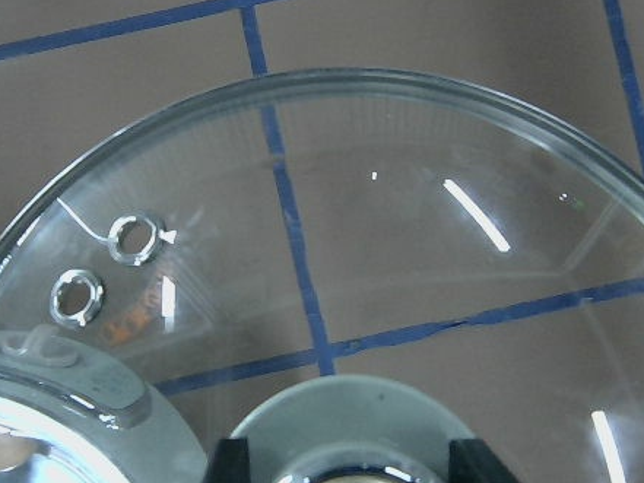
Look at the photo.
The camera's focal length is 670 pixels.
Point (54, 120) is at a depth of 44 centimetres.
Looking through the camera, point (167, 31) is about 44 centimetres away.
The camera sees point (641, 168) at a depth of 45 centimetres.
